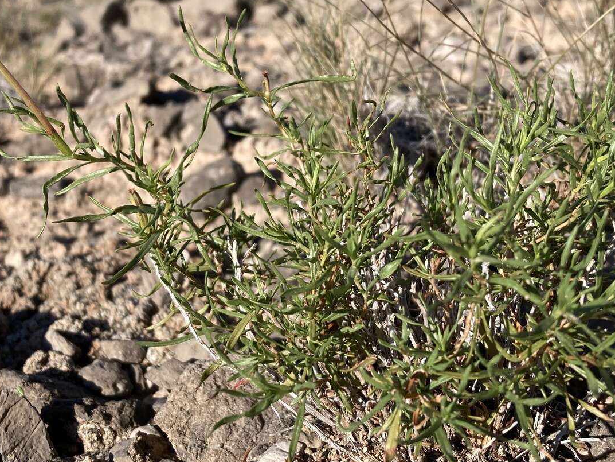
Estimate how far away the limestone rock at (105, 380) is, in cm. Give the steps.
Edges: (79, 376), (130, 376)
Physical span ≈ 2.1 cm
Span in pixels = 130 − 79 = 51 px
Focal length ≈ 920 px
Depth = focal length × physical span ÷ span in pixels = 920 × 2.1 ÷ 51 = 37.9 cm
